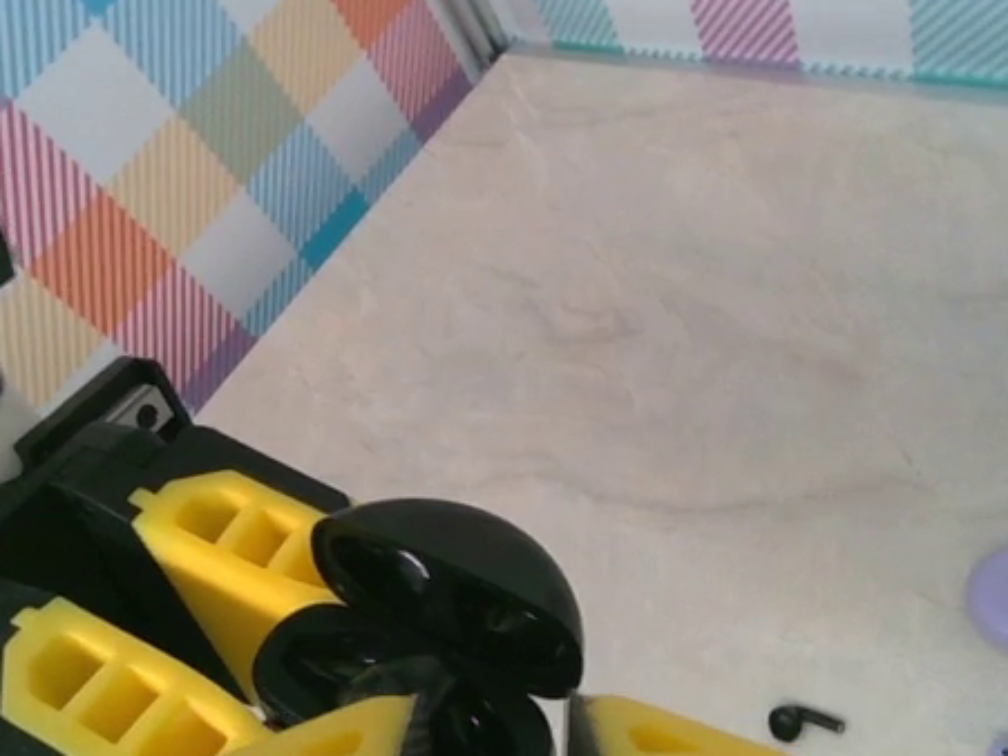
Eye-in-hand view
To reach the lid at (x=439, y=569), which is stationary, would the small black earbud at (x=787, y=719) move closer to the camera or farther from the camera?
closer
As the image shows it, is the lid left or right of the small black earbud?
left
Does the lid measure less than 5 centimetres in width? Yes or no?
yes
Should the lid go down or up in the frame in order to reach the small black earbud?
down
